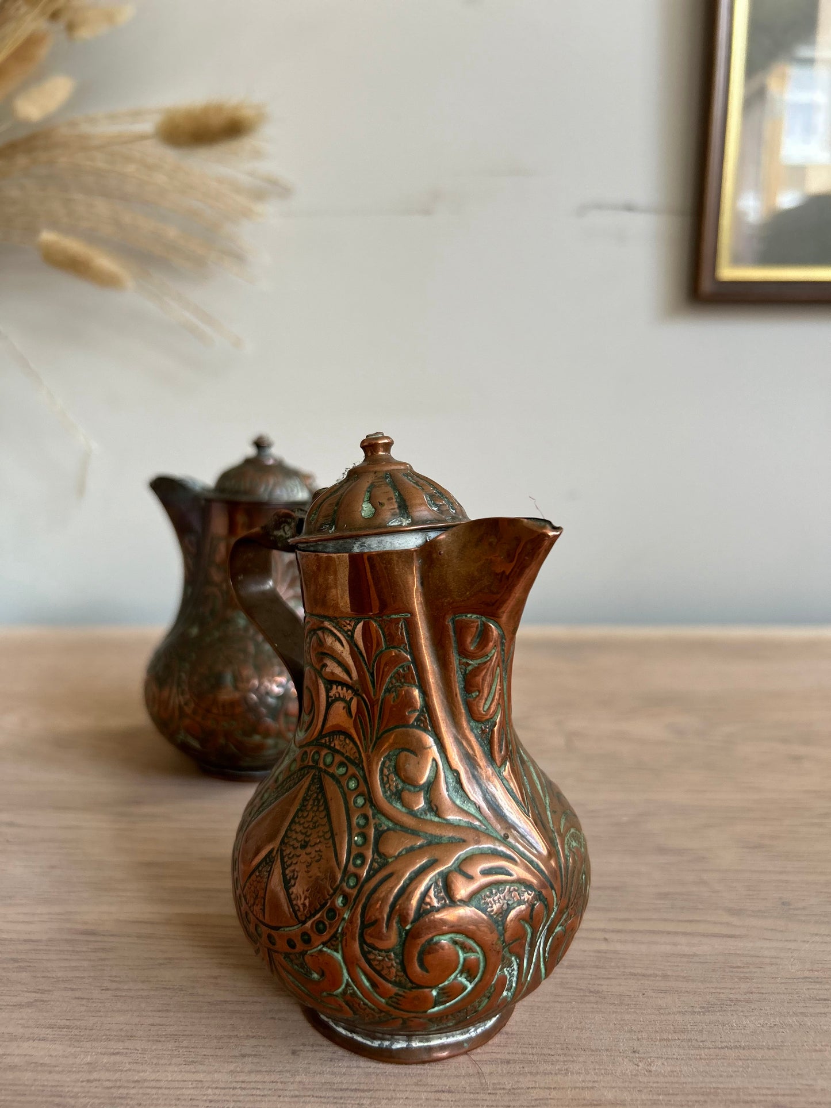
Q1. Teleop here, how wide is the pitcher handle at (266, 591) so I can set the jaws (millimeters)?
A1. 14 millimeters

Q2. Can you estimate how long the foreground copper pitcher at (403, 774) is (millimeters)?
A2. 177 millimeters

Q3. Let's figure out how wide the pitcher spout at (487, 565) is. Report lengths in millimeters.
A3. 41 millimeters

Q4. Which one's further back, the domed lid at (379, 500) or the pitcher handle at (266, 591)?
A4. The pitcher handle

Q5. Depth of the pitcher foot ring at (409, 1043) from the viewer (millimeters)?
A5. 321 millimeters

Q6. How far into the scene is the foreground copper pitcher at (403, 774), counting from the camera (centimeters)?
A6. 30.8 centimeters

